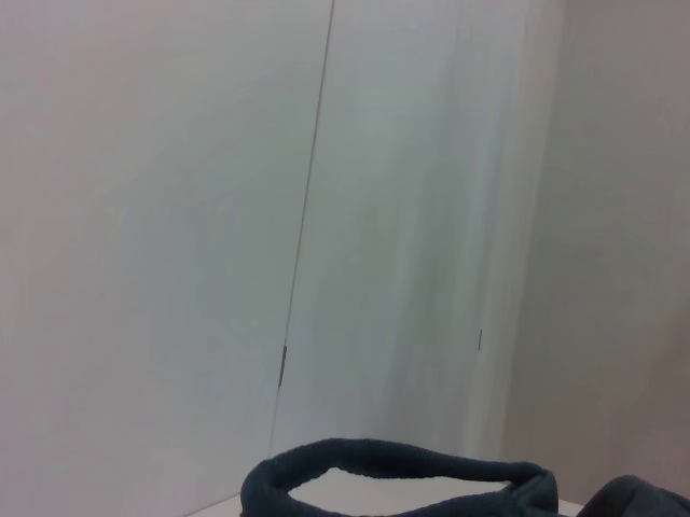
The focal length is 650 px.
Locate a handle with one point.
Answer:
(388,464)

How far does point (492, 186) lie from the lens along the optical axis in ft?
4.06

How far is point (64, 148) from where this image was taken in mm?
421

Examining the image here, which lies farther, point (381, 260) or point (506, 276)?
point (506, 276)

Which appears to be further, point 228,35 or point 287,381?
point 287,381

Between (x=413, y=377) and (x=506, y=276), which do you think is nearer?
(x=413, y=377)

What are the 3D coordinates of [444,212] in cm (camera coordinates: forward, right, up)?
(103.3, 16.7, 7.8)

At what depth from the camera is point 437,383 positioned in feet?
3.70

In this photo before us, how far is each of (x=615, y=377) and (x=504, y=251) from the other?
1.472ft

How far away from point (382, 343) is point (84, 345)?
0.50 meters

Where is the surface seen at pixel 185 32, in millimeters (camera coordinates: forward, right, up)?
(499, -115, 173)

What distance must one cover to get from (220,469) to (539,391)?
1.17 meters

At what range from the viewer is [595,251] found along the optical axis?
1.57 metres

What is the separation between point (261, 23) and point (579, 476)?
4.573 ft

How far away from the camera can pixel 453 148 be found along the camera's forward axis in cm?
102.5

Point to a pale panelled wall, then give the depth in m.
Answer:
[163, 215], 0.505 m

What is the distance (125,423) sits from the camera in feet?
1.65

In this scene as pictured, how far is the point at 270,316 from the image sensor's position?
650 millimetres

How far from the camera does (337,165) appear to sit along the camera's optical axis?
72.3 cm
